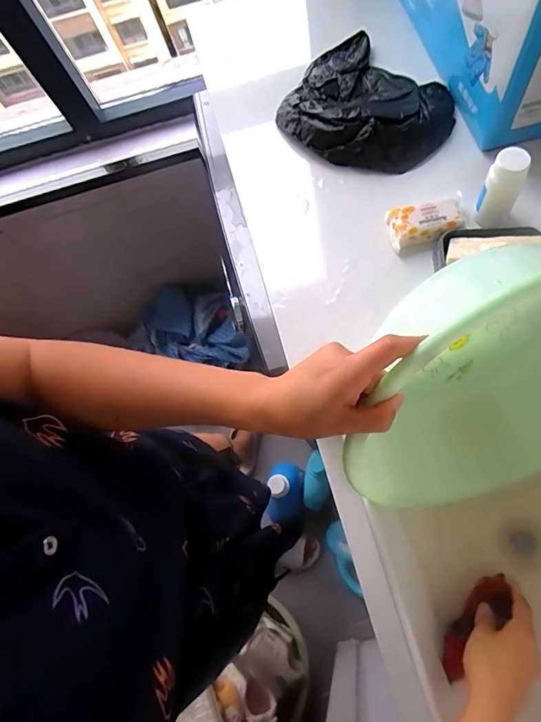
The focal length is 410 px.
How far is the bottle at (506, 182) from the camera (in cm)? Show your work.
Edge pixels: (520, 147), (483, 228)
Physical size ≈ 10.4 cm
Apparent size = sqrt((520 - 483)^2 + (228 - 147)^2) = 89 px
Depth = focal length * physical size / apparent size = 410 * 10.4 / 89 = 47.9 cm
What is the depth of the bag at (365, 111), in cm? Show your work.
Edge pixels: (307, 68), (433, 153)
Physical size ≈ 21.8 cm
Apparent size = sqrt((433 - 307)^2 + (153 - 68)^2) = 152 px
Depth = focal length * physical size / apparent size = 410 * 21.8 / 152 = 58.8 cm
